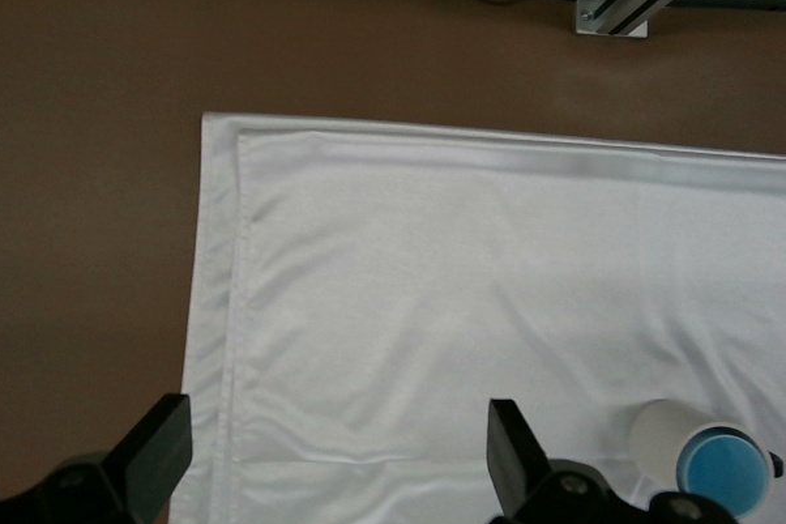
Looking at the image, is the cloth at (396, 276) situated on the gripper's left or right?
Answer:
right
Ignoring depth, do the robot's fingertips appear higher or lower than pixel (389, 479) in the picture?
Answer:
higher
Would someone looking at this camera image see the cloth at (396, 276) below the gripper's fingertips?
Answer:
no
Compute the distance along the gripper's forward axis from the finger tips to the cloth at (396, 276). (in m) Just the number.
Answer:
0.382
